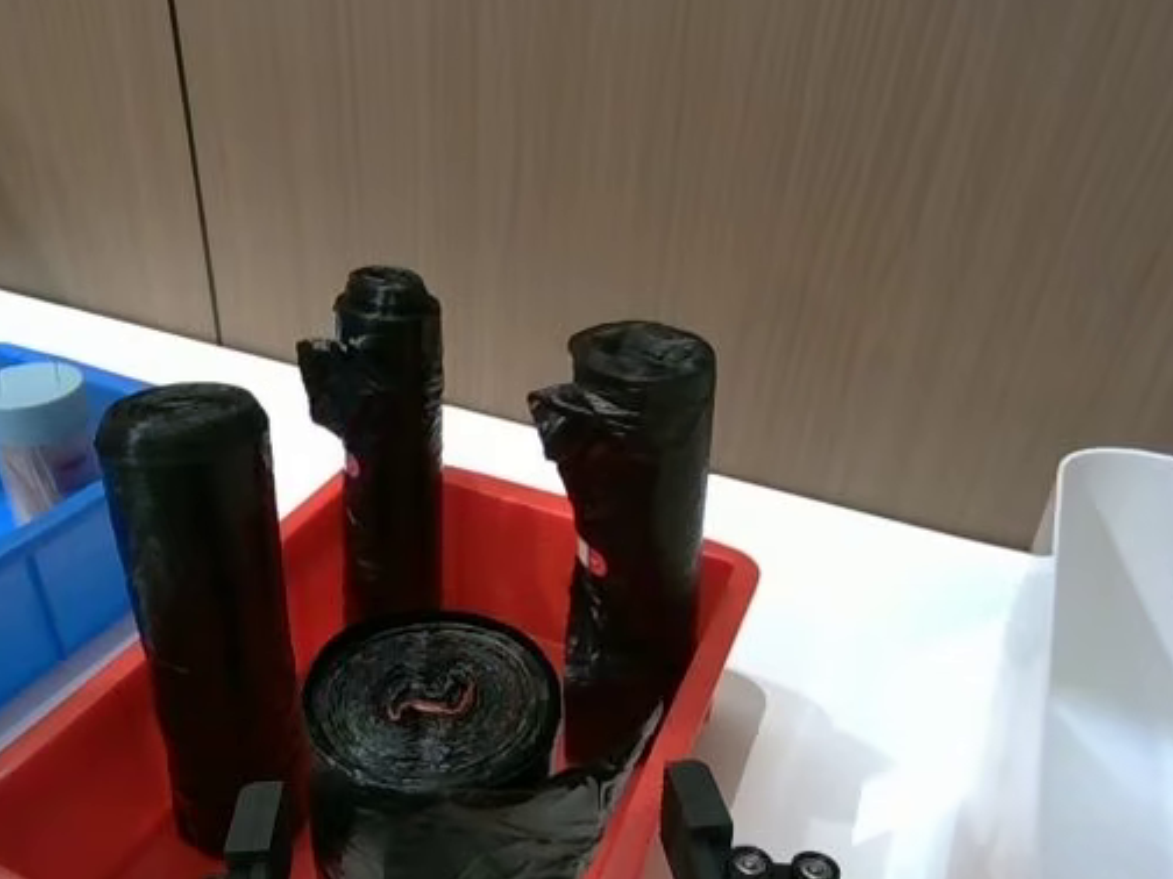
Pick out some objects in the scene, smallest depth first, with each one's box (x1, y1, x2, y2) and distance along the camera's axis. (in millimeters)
- black garbage bag roll: [95, 384, 307, 856]; 231 mm
- black garbage bag roll: [528, 321, 717, 760]; 275 mm
- black garbage bag roll: [298, 267, 442, 623]; 328 mm

